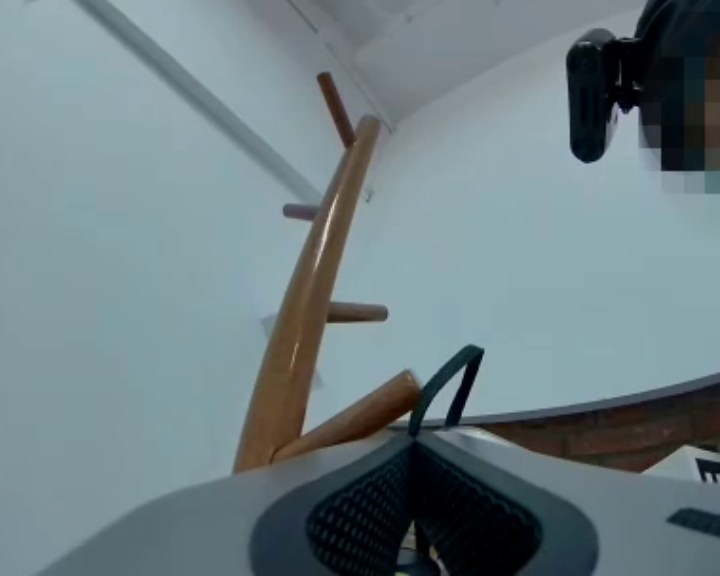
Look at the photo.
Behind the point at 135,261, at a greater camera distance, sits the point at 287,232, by 365 millimetres.
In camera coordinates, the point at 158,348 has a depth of 576 millimetres.
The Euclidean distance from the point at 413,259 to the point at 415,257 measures 8 millimetres.
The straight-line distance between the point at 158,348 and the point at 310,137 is 925 millimetres.
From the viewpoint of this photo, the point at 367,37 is 1377 millimetres away.
